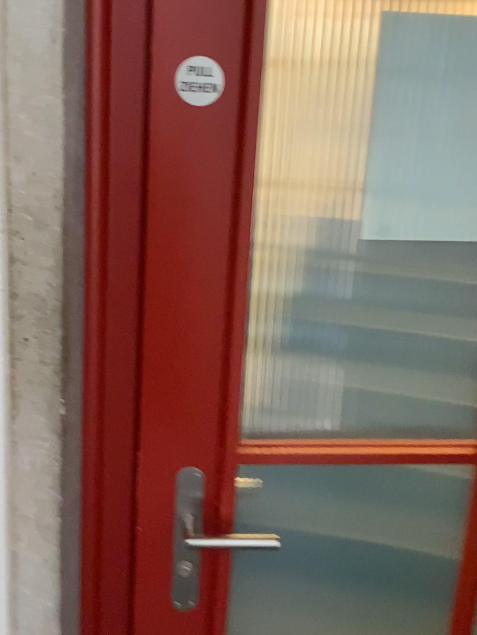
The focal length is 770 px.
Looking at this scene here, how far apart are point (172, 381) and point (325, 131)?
0.40 metres

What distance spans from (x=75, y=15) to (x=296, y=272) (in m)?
0.45

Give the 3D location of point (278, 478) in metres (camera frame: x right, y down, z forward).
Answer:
(0.06, 0.23, 1.12)

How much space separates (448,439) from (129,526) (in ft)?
1.59

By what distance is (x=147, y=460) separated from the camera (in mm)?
1086

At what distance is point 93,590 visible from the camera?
115 cm

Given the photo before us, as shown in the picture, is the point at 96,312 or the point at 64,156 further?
the point at 96,312

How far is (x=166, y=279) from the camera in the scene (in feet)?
3.32

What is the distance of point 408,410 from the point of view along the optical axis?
1.15 m

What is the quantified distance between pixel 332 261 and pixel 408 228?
115 mm

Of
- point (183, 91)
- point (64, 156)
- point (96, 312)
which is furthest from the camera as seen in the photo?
point (96, 312)

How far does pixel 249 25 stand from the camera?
92cm

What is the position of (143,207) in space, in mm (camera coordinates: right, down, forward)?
(-122, -143, 987)

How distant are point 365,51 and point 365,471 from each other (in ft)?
1.90

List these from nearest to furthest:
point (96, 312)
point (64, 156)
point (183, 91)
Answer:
point (64, 156) → point (183, 91) → point (96, 312)

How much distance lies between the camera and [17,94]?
2.76 feet

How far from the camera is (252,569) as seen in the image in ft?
3.84

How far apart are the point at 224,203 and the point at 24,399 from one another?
35cm

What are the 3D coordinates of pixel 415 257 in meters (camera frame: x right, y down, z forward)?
(0.25, -0.09, 1.11)

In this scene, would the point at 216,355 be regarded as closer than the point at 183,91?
No

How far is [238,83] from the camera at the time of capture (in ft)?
3.08

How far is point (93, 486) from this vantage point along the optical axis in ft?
3.61
